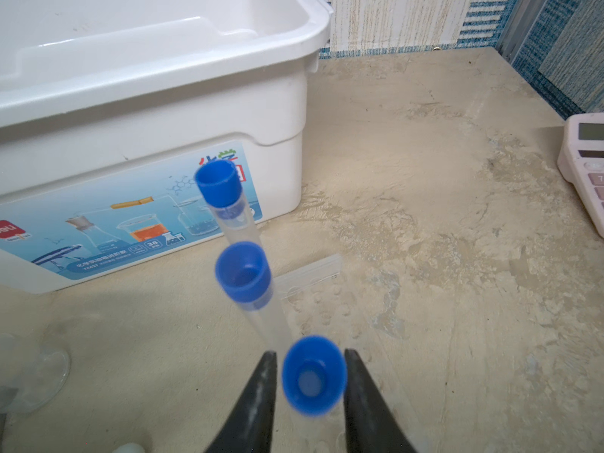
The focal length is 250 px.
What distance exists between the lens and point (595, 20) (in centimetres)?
35.6

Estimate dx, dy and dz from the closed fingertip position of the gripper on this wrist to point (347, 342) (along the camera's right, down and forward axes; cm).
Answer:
(3.6, 4.2, 12.0)

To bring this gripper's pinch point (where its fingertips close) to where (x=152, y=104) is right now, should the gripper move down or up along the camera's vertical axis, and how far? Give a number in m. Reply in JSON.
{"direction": "up", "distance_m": 0.112}

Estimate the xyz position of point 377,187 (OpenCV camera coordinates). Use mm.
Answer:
(91, -44, 303)

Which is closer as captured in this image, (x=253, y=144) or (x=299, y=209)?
(x=253, y=144)

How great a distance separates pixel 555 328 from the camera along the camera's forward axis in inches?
8.30

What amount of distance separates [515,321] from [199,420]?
0.882 feet

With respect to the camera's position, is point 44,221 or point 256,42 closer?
point 256,42

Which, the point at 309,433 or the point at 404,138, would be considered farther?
the point at 404,138

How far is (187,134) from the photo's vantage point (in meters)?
0.165

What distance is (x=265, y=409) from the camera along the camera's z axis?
7.2 centimetres

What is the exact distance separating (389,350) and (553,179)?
0.944 ft

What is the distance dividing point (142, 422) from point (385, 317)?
0.205m

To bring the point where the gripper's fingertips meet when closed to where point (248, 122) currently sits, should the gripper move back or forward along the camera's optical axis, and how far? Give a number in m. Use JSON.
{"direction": "forward", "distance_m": 0.077}

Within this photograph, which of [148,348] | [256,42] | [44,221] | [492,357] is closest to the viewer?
[256,42]

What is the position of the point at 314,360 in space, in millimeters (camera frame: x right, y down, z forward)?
(3, 32, 65)

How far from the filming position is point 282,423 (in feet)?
0.622

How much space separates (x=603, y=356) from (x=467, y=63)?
1.462 feet

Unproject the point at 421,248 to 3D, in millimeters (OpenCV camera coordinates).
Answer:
(122, 21, 257)

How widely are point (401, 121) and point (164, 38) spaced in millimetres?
315

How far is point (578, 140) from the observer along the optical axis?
0.283 meters

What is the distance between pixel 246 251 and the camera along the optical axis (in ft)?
0.257

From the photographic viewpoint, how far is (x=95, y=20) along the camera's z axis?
266 millimetres

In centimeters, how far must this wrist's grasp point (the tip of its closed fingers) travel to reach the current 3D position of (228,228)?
6.0

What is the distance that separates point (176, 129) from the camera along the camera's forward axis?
15.9cm

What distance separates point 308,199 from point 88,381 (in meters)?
0.248

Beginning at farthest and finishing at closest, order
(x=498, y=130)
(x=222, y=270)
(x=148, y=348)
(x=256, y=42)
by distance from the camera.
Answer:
(x=498, y=130) > (x=148, y=348) > (x=256, y=42) > (x=222, y=270)
